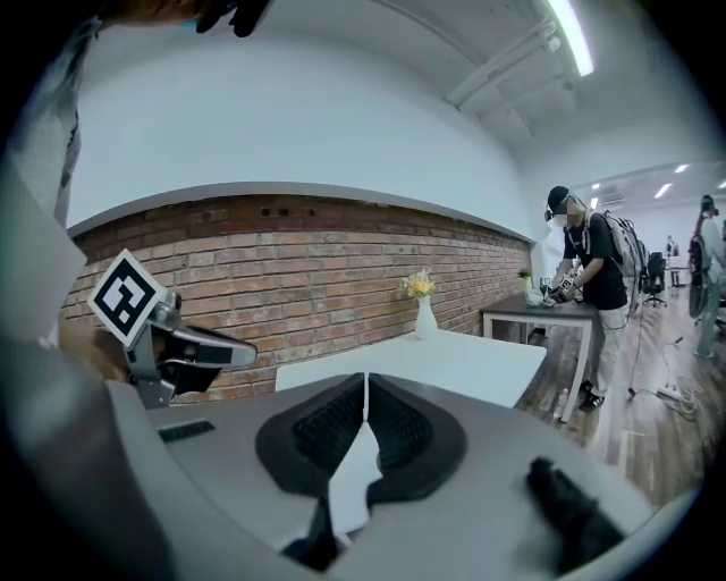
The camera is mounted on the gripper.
what is distance of the spot at pixel (209, 237) to the camera
Options: 368 millimeters | 524 millimeters
Answer: 524 millimeters
Can you measure the spot at pixel (402, 201) to the spot at pixel (496, 173)?
Options: 918 millimeters | 1580 millimeters
Answer: 1580 millimeters
i need the depth for the spot at pixel (435, 149)
Options: 523 millimeters | 301 millimeters | 909 millimeters | 1580 millimeters
Answer: 909 millimeters
Estimate how far from the lens the spot at pixel (402, 201) is.
Options: 463 millimeters | 808 millimeters | 1411 millimeters | 2465 millimeters
Answer: 808 millimeters
how far away is the spot at pixel (429, 227) from the camera in this shot
Options: 1573 millimeters | 2433 millimeters | 658 millimeters | 1017 millimeters
Answer: 1017 millimeters
Distance between the spot at pixel (471, 178) and the spot at pixel (209, 237) please
Options: 1057 millimeters | 1693 millimeters
Answer: 1693 millimeters
